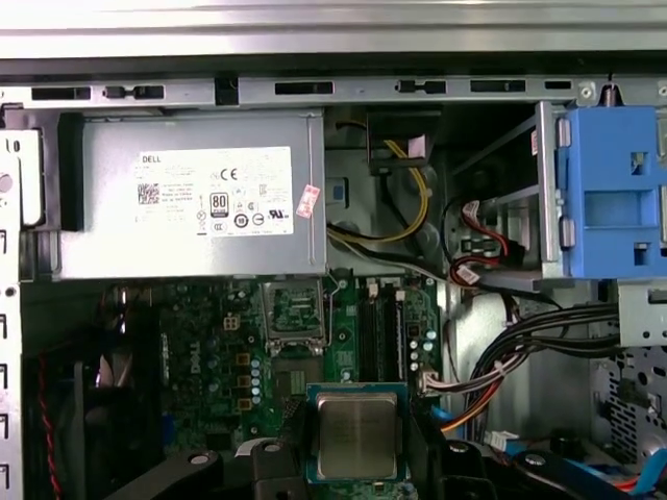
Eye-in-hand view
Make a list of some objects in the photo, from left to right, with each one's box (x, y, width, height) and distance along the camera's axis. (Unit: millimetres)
1. red cable: [39, 356, 24, 144]; 191 mm
2. green motherboard: [159, 275, 283, 224]; 339 mm
3. metal CPU socket: [316, 392, 85, 88]; 150 mm
4. yellow cable: [328, 121, 100, 122]; 278 mm
5. black RAM slot: [357, 299, 21, 83]; 338 mm
6. black RAM slot: [381, 288, 20, 94]; 335 mm
7. black RAM slot: [395, 301, 15, 80]; 332 mm
8. blue cable: [431, 405, 32, 34]; 317 mm
9. red cable: [441, 380, 60, 52]; 287 mm
10. red cable: [449, 256, 50, 33]; 312 mm
11. red cable: [461, 213, 48, 43]; 286 mm
12. black cable bundle: [466, 304, 155, 137]; 283 mm
13. blue cable: [504, 441, 103, 37]; 303 mm

